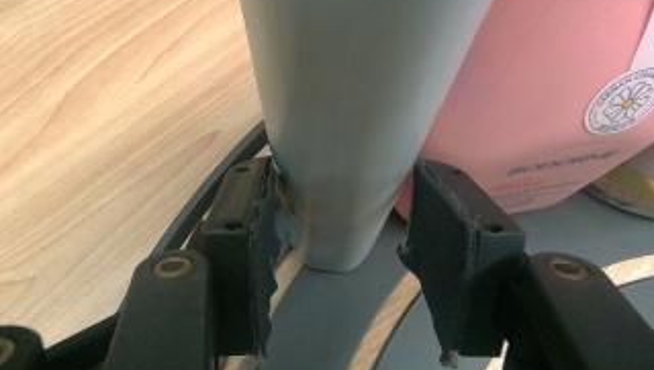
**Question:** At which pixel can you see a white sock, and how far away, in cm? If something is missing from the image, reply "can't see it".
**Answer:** can't see it

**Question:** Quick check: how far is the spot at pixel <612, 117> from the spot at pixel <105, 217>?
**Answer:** approximately 17.1 cm

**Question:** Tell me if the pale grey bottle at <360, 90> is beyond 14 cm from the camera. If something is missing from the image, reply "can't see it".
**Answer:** nope

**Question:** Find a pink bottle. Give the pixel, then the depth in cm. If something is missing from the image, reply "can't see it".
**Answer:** <563, 68>, 7.7 cm

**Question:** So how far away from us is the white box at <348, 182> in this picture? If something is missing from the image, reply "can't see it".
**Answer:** can't see it

